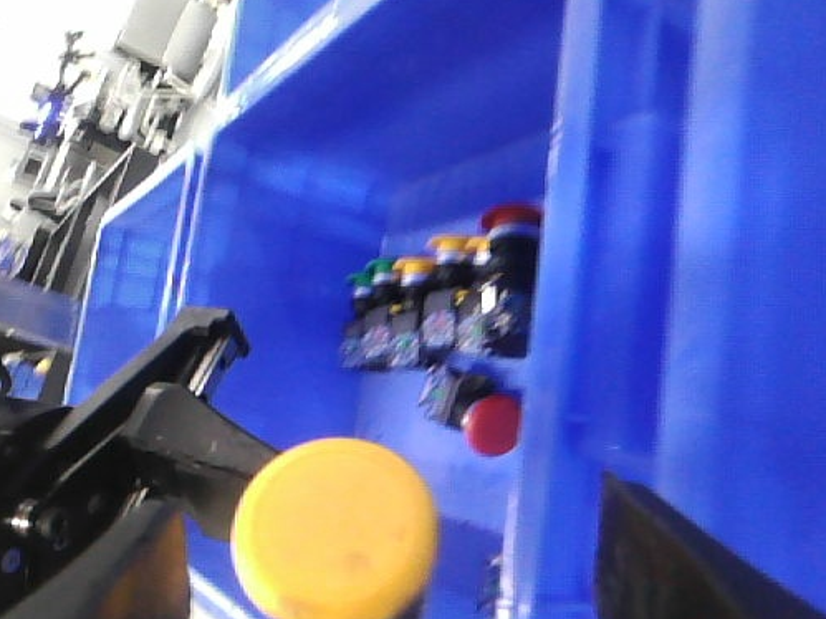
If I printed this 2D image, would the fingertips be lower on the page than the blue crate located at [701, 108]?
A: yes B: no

A: yes

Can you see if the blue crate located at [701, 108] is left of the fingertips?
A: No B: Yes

A: No

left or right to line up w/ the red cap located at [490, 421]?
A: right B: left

A: right

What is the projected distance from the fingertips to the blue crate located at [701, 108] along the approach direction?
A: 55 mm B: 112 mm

B: 112 mm

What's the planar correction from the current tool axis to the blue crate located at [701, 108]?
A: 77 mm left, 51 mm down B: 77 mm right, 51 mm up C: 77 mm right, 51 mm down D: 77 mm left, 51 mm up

B: 77 mm right, 51 mm up

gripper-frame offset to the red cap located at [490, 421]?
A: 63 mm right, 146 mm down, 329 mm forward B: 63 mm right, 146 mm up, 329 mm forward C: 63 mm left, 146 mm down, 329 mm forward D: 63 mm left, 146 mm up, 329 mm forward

A: 63 mm right, 146 mm down, 329 mm forward

